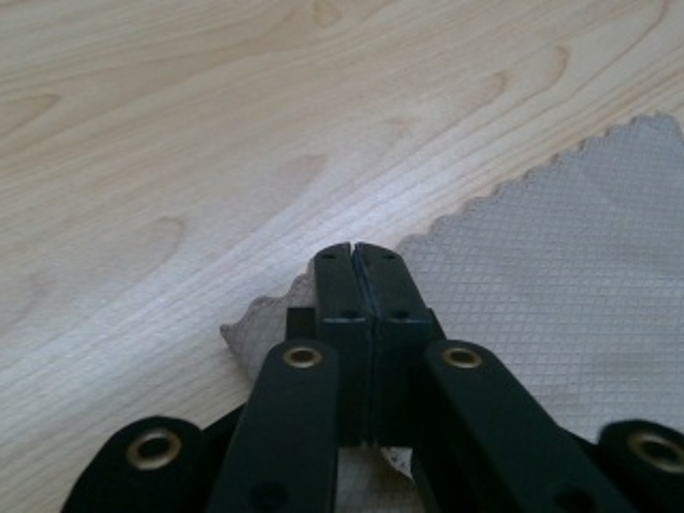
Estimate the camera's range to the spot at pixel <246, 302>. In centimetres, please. About 13.4 cm
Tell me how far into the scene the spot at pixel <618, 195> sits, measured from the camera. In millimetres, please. About 170 mm
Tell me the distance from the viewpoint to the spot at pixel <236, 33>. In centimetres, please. About 17.4 cm
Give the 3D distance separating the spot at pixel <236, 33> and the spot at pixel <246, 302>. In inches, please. About 4.2 in
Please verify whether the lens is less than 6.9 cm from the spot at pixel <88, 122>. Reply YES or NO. NO
